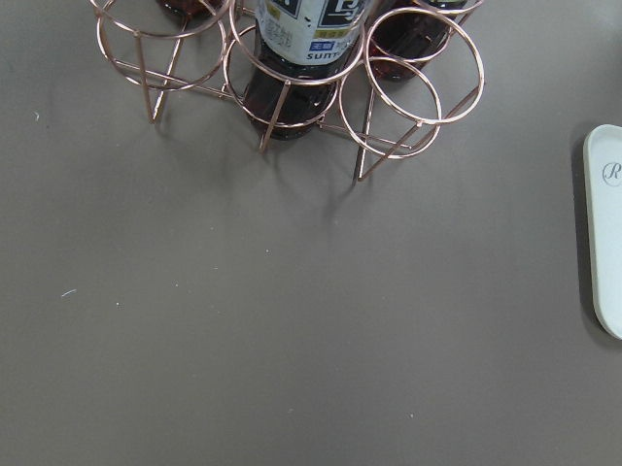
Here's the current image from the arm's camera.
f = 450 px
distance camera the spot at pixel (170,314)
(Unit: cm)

33.5

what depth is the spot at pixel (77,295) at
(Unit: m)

0.321

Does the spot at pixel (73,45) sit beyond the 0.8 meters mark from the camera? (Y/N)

N

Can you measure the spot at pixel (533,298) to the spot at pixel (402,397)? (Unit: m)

0.158

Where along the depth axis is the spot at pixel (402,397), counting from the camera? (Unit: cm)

36.6

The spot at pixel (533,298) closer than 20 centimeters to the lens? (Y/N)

N

